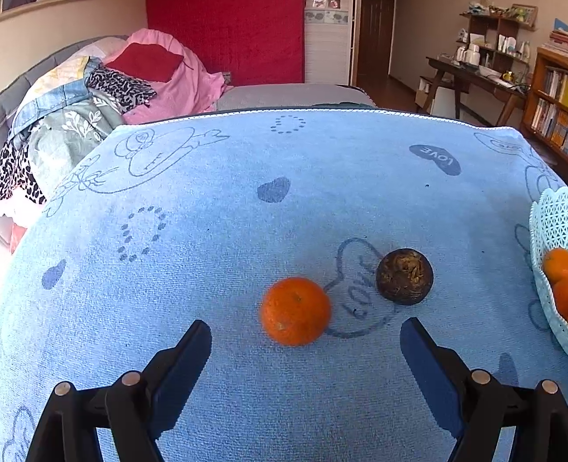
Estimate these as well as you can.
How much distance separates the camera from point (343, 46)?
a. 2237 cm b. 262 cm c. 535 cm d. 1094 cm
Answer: b.
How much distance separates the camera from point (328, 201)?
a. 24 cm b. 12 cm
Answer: a.
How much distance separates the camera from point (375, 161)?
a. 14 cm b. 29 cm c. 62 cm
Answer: b.
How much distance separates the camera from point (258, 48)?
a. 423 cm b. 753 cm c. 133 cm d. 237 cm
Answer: d.
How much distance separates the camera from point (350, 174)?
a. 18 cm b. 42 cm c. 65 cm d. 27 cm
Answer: d.
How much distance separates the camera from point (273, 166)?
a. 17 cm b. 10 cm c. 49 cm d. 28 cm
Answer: d.
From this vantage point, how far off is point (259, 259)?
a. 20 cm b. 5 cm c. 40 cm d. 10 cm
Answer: a.
